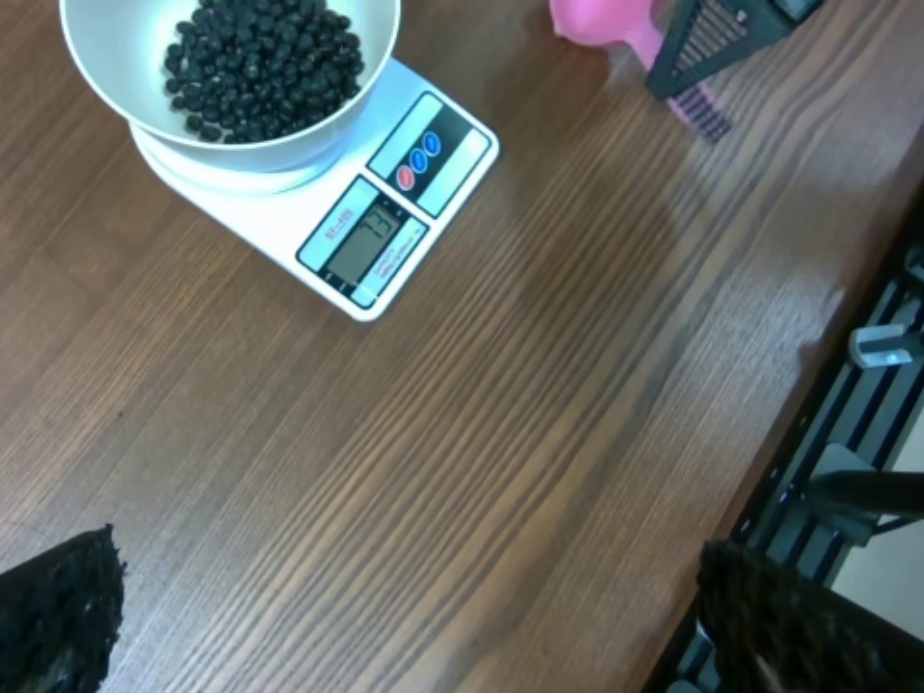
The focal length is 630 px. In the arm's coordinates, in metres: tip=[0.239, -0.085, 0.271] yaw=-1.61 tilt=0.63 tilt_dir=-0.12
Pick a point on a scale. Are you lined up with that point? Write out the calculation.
Scale: pixel (357, 214)
Spot straight below the gripper: (393, 483)
Gap right in the image ≈ -0.025 m
Gap up in the image ≈ 0.161 m
Image right, in the arm's axes = (cos(yaw), sin(yaw)) = (cos(-1.61), sin(-1.61)) = (-0.039, -0.999)
Image up, in the arm's axes = (-sin(yaw), cos(yaw)) = (0.999, -0.039)
Move = gap right × image right + gap up × image up = -0.025 × (-0.039, -0.999) + 0.161 × (0.999, -0.039) = (0.162, 0.019) m
Goal = tip + move = (0.239, -0.085) + (0.162, 0.019) = (0.401, -0.066) m
Distance to move = √(0.162² + 0.019²) = 0.163 m
Lined up (within 0.02 m)? 0.163 ≥ 0.02, so no
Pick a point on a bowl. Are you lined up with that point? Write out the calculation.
Bowl: pixel (122, 35)
Spot straight below the gripper: (393, 483)
Gap right in the image ≈ -0.155 m
Gap up in the image ≈ 0.241 m
Image right, in the arm's axes = (cos(yaw), sin(yaw)) = (cos(-1.61), sin(-1.61)) = (-0.039, -0.999)
Image up, in the arm's axes = (-sin(yaw), cos(yaw)) = (0.999, -0.039)
Move = gap right × image right + gap up × image up = -0.155 × (-0.039, -0.999) + 0.241 × (0.999, -0.039) = (0.247, 0.145) m
Goal = tip + move = (0.239, -0.085) + (0.247, 0.145) = (0.486, 0.060) m
Distance to move = √(0.247² + 0.145²) = 0.286 m
Lined up (within 0.02 m)? 0.286 ≥ 0.02, so no
